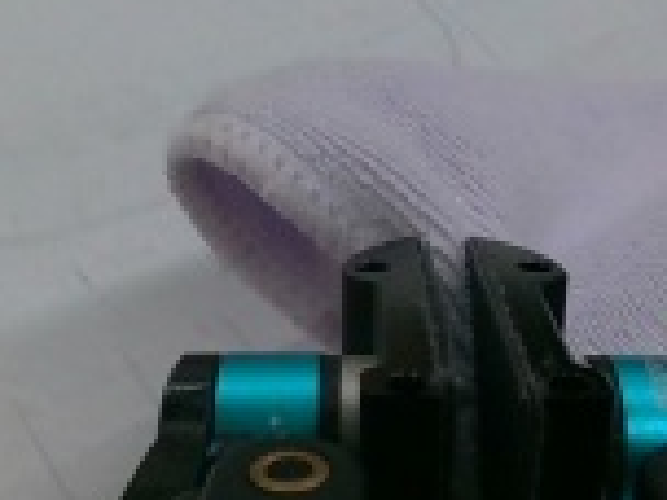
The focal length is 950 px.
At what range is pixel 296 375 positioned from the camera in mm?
85

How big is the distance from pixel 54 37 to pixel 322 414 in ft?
0.53

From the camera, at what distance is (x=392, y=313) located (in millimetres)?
88

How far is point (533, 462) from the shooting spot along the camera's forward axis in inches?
3.04

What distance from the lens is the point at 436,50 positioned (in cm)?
24.2

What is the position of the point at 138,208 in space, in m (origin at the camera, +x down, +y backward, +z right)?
(-0.008, -0.186, -0.038)

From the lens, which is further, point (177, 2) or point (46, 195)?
point (177, 2)

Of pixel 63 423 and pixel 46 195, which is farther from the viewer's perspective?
pixel 46 195

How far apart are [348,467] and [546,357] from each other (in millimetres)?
21

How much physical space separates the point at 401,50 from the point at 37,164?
96mm

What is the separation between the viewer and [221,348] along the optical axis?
0.17 m

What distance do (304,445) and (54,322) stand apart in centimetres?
10.2

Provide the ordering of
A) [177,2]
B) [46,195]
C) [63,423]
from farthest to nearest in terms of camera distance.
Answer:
1. [177,2]
2. [46,195]
3. [63,423]

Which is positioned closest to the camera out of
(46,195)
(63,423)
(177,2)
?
(63,423)

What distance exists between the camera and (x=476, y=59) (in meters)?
0.24

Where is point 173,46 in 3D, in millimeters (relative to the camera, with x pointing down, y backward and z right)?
(-47, -222, -37)

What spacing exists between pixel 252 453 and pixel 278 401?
13 millimetres

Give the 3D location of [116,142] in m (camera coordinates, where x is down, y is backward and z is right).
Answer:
(-0.022, -0.197, -0.045)

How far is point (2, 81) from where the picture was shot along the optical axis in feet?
0.67

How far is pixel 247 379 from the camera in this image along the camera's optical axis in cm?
8.5

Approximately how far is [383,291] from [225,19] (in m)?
0.16

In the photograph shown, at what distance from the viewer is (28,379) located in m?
0.15
